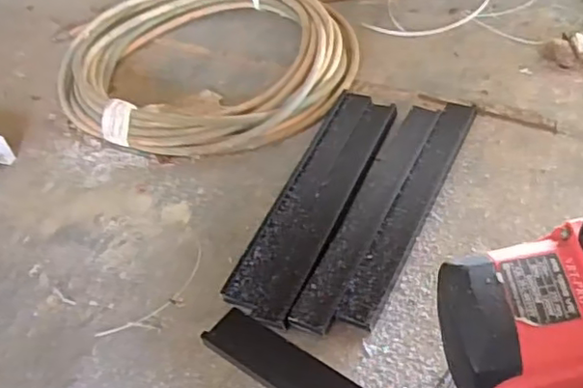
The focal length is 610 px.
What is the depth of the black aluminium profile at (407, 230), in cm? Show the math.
Endpoints: (461, 105), (351, 324)
Physical size ≈ 32.1 cm
Size in pixels = √((461 − 351)² + (324 − 105)²) = 245 px
Distance from the camera = focal length × physical size / size in pixels = 610 × 32.1 / 245 = 79.9 cm
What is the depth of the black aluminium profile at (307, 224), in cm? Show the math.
Endpoints: (367, 97), (250, 316)
Physical size ≈ 33.1 cm
Size in pixels = √((367 − 250)² + (316 − 97)²) = 248 px
Distance from the camera = focal length × physical size / size in pixels = 610 × 33.1 / 248 = 81.4 cm
